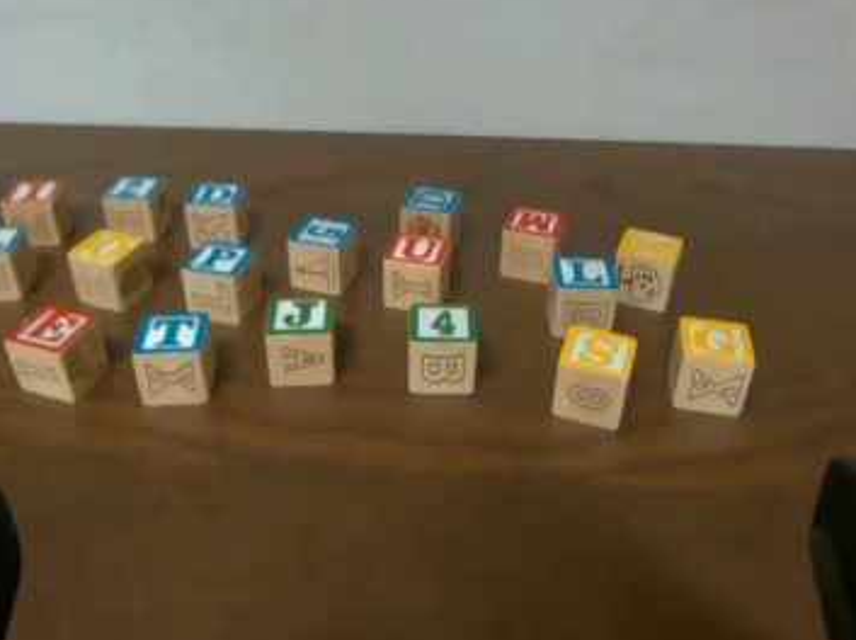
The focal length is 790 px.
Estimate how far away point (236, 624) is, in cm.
26.4
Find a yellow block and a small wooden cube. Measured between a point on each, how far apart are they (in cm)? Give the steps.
Yellow block: at (595, 350), depth ≈ 34.0 cm
Small wooden cube: at (714, 355), depth ≈ 33.7 cm
Difference across the image ≈ 5.1 cm
Depth difference = 34.0 - 33.7 = 0.3 cm
Total distance = sqrt(difference across the image^2 + depth difference^2) = sqrt(5.1^2 + 0.3^2) = 5.1 cm
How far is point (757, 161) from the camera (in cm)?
58.1
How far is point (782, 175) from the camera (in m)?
0.56
